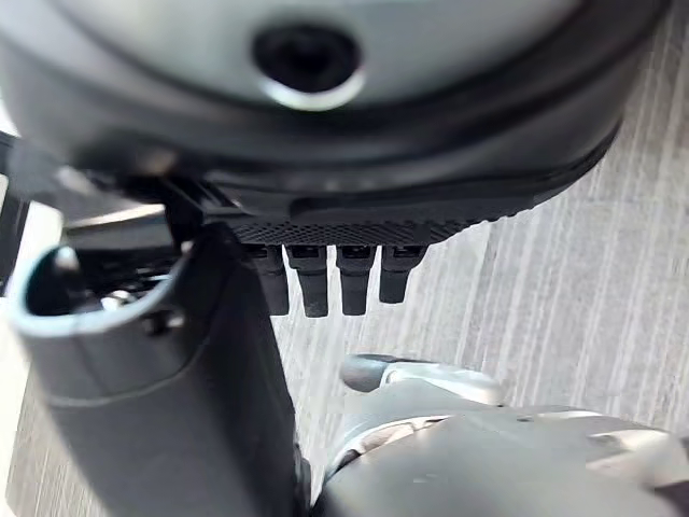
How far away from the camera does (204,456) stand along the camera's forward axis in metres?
0.050

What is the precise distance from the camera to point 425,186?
61 millimetres

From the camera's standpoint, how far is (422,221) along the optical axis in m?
0.080

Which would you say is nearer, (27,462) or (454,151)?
(454,151)

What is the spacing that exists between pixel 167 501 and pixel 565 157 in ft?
0.299

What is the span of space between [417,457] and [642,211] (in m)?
0.623

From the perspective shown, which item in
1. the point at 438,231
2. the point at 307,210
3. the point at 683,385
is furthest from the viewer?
the point at 683,385

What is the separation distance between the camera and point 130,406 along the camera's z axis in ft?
0.145

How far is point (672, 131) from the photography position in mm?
514

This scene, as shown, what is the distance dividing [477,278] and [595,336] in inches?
7.33

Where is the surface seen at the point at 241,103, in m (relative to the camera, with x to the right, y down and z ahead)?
(-0.014, -0.023, 0.045)

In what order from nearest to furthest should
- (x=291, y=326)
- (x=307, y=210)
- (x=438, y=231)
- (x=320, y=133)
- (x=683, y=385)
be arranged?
(x=320, y=133) < (x=307, y=210) < (x=438, y=231) < (x=683, y=385) < (x=291, y=326)

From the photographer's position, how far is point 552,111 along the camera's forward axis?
0.050 meters

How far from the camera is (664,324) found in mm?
457

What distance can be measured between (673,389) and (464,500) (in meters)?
0.579

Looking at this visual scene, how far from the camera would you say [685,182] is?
50.1 cm

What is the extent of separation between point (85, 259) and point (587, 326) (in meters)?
0.610

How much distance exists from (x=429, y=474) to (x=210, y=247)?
0.081 m

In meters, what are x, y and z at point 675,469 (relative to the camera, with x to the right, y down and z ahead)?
(0.121, 0.073, 0.114)

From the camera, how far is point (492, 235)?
553mm

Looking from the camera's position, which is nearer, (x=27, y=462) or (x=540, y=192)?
(x=540, y=192)

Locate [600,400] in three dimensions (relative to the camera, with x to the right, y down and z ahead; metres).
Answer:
(0.386, 0.196, 0.485)
